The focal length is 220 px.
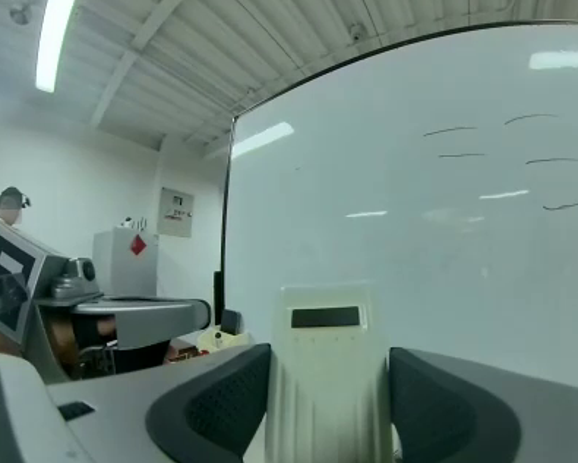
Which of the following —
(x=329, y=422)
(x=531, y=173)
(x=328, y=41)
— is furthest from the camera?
(x=328, y=41)

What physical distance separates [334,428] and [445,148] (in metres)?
0.471

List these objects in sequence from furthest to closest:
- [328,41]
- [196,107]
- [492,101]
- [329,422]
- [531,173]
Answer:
[196,107] → [328,41] → [492,101] → [531,173] → [329,422]

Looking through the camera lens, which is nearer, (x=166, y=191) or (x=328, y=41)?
(x=328, y=41)

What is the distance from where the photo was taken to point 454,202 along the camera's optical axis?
33.1cm

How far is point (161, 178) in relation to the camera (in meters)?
2.547

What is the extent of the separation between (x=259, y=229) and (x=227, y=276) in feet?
0.616

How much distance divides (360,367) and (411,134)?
470 mm

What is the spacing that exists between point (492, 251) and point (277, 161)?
0.561 metres

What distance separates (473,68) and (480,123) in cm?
15.8

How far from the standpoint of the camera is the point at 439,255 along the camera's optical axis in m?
0.337

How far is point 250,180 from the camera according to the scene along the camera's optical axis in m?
0.675

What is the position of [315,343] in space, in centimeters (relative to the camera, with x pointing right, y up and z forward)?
(1.1, -5.1, 9.4)

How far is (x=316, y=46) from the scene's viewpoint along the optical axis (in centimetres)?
146.0

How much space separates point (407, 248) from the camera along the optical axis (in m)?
0.376

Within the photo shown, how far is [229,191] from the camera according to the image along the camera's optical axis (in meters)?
0.736

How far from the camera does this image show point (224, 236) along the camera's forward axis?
2.339ft

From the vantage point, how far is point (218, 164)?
10.394ft

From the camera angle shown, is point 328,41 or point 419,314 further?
point 328,41

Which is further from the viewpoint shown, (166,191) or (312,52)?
(166,191)

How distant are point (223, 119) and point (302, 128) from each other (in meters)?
2.289

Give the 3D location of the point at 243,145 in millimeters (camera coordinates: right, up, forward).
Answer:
(-158, 285, 731)

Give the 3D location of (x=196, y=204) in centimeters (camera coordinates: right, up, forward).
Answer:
(-119.5, 34.7, 285.3)
